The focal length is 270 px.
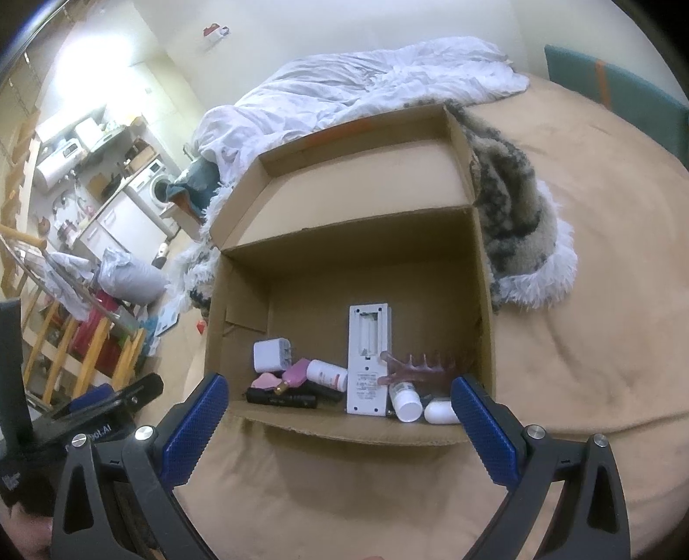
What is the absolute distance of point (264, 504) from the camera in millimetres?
220

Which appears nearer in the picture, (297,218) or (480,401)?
(480,401)

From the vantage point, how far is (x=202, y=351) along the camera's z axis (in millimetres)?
429

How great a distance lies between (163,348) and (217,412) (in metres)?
1.594

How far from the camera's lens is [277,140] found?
0.515 meters

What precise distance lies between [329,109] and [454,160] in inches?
37.40

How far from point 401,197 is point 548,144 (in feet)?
1.802

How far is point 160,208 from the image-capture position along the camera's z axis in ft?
7.578

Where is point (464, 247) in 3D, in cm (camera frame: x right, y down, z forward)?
(12.4, -3.5, 25.7)

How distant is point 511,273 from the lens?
10.77 inches

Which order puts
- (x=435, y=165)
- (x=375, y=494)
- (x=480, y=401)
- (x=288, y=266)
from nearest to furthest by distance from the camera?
(x=480, y=401) < (x=375, y=494) < (x=435, y=165) < (x=288, y=266)

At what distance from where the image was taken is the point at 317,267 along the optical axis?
34.1cm

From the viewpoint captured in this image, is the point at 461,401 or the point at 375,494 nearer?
the point at 461,401

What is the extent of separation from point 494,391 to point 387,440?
8.5 cm

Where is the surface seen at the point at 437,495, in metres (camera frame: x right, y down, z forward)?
(0.089, 0.200, 0.180)

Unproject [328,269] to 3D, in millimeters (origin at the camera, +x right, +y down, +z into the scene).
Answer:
(-20, -14, 343)

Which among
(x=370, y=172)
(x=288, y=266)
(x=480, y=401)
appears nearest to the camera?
(x=480, y=401)

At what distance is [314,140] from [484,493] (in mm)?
474

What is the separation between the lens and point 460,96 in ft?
2.381

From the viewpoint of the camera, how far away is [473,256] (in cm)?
22.8

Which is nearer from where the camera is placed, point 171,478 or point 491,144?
point 171,478

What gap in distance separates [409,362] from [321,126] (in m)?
0.819

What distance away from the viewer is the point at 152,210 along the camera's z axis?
7.221ft
